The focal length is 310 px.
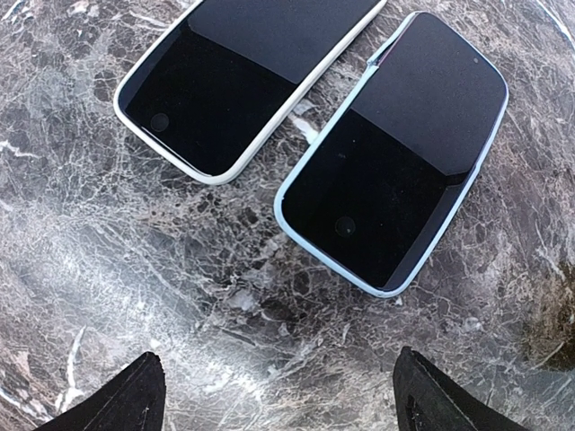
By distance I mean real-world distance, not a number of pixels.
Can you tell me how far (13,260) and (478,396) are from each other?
30.1 centimetres

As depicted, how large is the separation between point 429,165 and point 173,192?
0.122 metres

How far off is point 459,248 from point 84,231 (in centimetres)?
19.8

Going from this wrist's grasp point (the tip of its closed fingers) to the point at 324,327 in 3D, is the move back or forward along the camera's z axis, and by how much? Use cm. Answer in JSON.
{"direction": "forward", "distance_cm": 4.9}

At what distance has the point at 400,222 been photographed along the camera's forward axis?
0.135m

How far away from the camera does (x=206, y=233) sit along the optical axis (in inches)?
5.48

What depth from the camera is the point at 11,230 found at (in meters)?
0.131

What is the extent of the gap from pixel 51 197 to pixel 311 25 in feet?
0.527

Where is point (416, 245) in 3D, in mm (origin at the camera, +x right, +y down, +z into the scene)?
(65, 14, 135)

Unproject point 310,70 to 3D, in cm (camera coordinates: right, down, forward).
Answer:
(1.4, -6.7, 13.0)

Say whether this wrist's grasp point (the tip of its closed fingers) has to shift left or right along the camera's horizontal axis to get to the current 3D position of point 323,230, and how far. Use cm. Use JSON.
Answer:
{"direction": "right", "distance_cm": 1.9}

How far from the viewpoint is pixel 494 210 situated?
0.149 meters

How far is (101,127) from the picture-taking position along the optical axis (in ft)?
0.445

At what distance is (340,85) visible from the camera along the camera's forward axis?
0.144m

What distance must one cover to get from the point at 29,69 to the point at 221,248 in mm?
167

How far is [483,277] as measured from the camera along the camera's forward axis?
0.488 feet

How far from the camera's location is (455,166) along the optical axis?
13.6 cm

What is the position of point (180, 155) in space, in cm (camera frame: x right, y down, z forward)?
(-4.3, -2.6, 12.8)

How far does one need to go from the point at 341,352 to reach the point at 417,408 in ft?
0.217

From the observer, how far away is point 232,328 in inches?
5.50

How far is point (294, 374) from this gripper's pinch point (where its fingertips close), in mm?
56

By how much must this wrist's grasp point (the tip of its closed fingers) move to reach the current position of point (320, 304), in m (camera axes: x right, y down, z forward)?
(0.019, -0.010, 0.049)
